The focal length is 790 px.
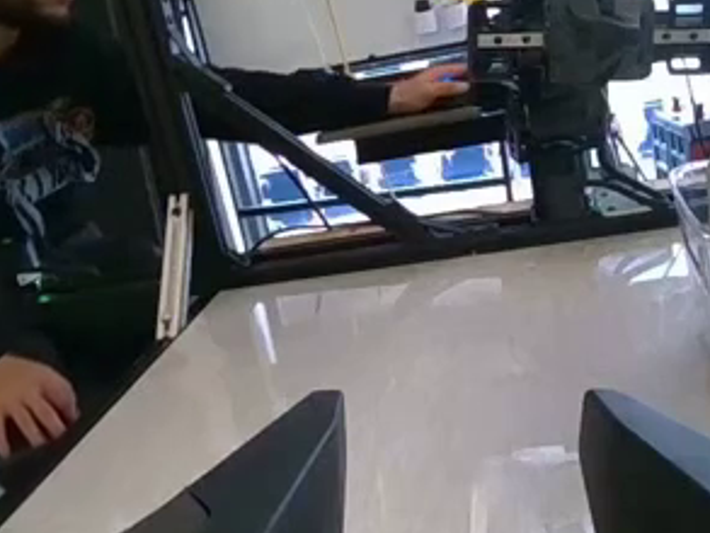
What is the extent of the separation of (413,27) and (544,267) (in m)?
3.32

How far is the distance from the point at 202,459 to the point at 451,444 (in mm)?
161

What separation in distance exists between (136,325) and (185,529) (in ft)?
2.67

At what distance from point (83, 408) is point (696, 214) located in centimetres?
50.7

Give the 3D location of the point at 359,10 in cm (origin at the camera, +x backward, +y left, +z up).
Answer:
(-379.5, -2.9, 122.4)

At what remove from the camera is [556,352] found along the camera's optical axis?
512 mm

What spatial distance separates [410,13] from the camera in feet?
12.37

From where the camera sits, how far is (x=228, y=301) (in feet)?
2.55

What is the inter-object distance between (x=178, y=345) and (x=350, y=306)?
0.509ft

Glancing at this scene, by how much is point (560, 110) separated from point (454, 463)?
396 millimetres

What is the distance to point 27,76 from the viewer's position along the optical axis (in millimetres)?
865

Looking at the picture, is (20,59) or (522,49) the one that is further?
(20,59)

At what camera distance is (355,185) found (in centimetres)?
79.8

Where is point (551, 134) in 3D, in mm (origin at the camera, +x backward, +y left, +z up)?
(-713, -180, 121)

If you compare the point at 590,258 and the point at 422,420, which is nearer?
the point at 422,420

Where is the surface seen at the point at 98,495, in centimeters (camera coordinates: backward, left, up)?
(-47.0, 15.2, -13.6)

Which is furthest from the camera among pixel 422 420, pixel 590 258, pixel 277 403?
pixel 590 258

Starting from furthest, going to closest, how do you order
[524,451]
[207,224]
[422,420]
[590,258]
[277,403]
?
[207,224] > [590,258] > [277,403] > [422,420] > [524,451]

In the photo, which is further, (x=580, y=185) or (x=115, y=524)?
(x=580, y=185)

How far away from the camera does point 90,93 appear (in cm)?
86.5

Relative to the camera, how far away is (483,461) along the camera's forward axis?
413 mm

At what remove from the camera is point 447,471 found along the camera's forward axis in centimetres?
41.3

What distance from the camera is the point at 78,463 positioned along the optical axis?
51.9 cm
